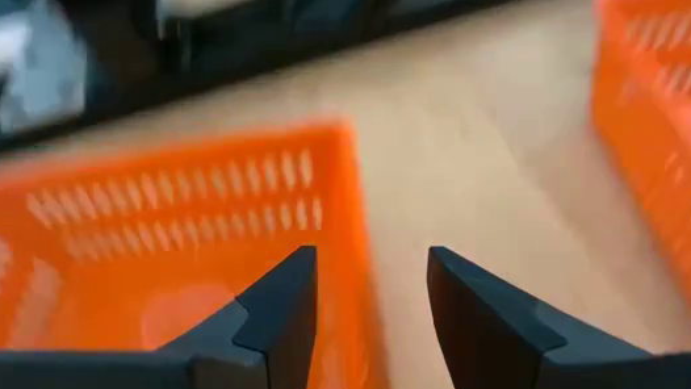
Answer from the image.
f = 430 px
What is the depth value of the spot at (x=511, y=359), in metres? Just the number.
0.066
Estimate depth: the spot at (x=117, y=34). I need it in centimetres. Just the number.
23.6
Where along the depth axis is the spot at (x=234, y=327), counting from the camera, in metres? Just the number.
0.065
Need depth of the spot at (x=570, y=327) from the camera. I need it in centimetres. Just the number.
6.6
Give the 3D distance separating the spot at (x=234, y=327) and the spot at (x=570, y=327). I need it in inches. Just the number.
2.0
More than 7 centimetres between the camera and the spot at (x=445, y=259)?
yes
